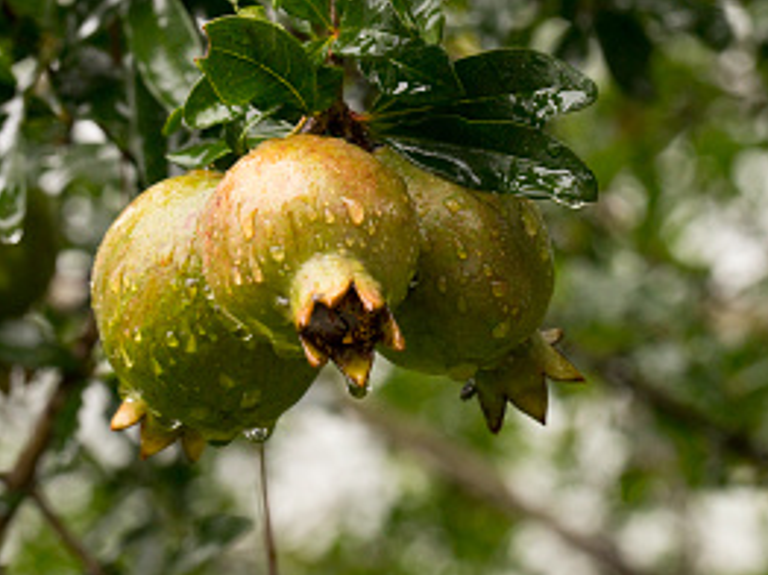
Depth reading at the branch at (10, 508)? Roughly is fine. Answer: 78 centimetres.
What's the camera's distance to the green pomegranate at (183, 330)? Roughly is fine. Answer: 48 centimetres.
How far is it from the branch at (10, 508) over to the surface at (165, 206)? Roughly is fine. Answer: 33 centimetres.
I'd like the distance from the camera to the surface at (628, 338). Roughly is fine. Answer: 110 centimetres.
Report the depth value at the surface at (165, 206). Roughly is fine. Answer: 49 centimetres.
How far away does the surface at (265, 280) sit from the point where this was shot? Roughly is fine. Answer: 46 centimetres.
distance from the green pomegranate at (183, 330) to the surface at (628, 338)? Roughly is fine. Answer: 63 centimetres.
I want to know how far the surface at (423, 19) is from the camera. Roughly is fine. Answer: 50 centimetres.
